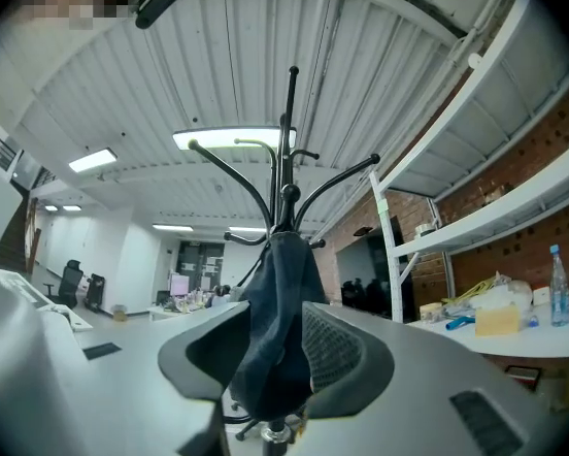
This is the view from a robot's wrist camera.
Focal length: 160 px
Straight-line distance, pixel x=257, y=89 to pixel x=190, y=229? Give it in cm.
approximately 323.7 centimetres

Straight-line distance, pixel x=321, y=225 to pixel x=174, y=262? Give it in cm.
approximately 477.2 centimetres

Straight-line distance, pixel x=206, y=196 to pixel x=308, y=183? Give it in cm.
approximately 197.9 centimetres

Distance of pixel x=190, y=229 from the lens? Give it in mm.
approximately 3324 millimetres

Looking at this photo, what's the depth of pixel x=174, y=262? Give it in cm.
approximately 445.2 centimetres

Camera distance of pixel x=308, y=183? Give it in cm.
approximately 250.7 centimetres

